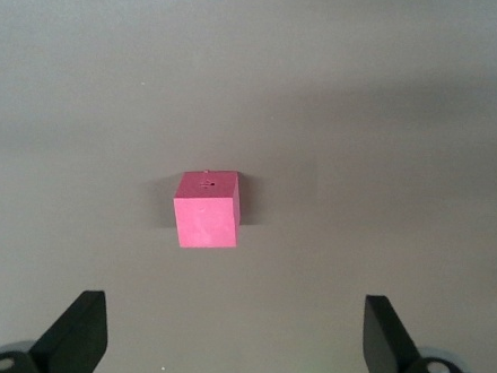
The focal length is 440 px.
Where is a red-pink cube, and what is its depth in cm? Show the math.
Location: (205, 210)
Endpoints: (206, 171), (206, 248)
Size in pixels = 248 - 171 = 77 px
Real size: about 8.2 cm
Depth = focal length * real size / size in pixels = 440 * 8.2 / 77 = 46.9 cm
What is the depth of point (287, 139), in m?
0.469
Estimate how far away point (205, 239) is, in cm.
45.3
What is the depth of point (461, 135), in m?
0.463
